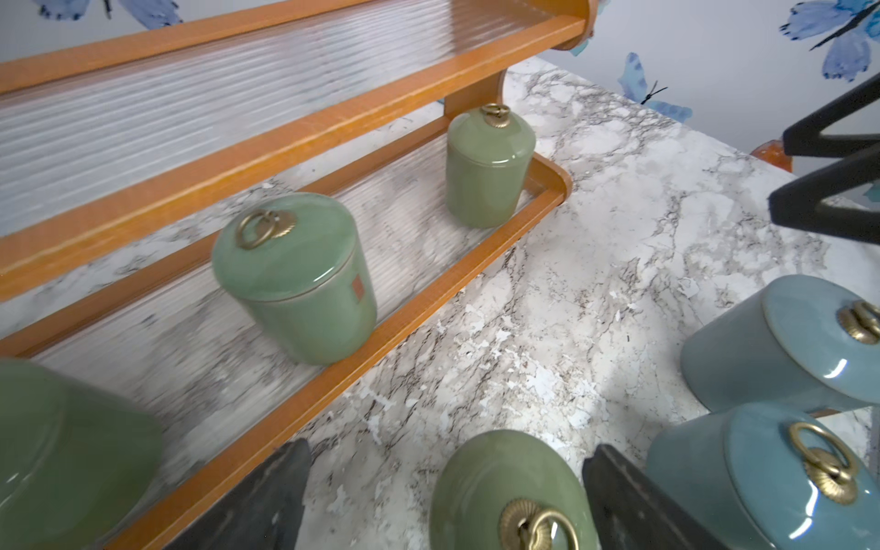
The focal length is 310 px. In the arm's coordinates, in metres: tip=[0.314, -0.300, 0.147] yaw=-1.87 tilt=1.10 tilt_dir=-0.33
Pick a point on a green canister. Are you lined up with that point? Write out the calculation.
Green canister: pixel (499, 480)
Where the gripper would land, going straight down: (435, 477)
Offset right in the image ≈ 0.029 m
Offset up in the image ≈ -0.002 m
Image right, in the arm's axes = (cos(yaw), sin(yaw)) = (cos(-1.87), sin(-1.87)) = (-0.295, -0.956)
Image up, in the arm's axes = (-sin(yaw), cos(yaw)) = (0.956, -0.295)
Move = offset right · image right + offset up · image up = 0.029 · (-0.295, -0.956) + (-0.002) · (0.956, -0.295) = (-0.010, -0.027) m
Target = tip + move = (0.314, -0.300) + (-0.010, -0.027) = (0.304, -0.327) m
Distance to move = √((-0.010)² + (-0.027)²) = 0.029 m
Lined up (within 0.02 m)? 0.029 ≥ 0.02, so no
